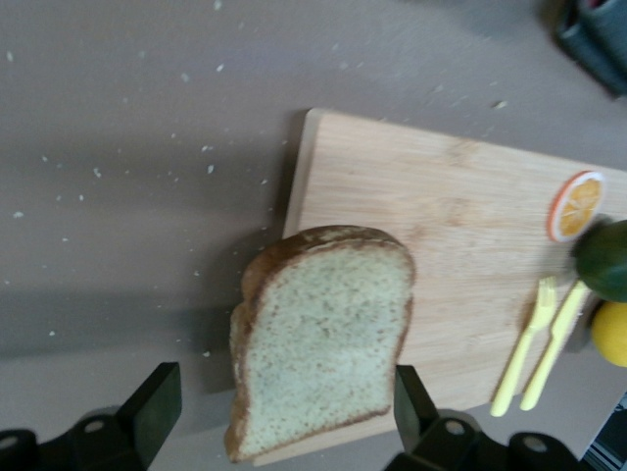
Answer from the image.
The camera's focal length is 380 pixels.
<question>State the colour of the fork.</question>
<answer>The fork is pale yellow.</answer>
<question>Is 20 cm more than the distance from the fingertips to the wooden cutting board at (441, 216)?</question>
<answer>Yes</answer>
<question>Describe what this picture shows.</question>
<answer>A black gripper is positioned near slices of bread at the edge of a wooden cutting board, with a yellow fork, another yellow utensil, an orange slice, and green and yellow round items to the right.</answer>
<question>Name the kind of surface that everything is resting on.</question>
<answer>A plain grey-brown surface scattered with crumbs.</answer>
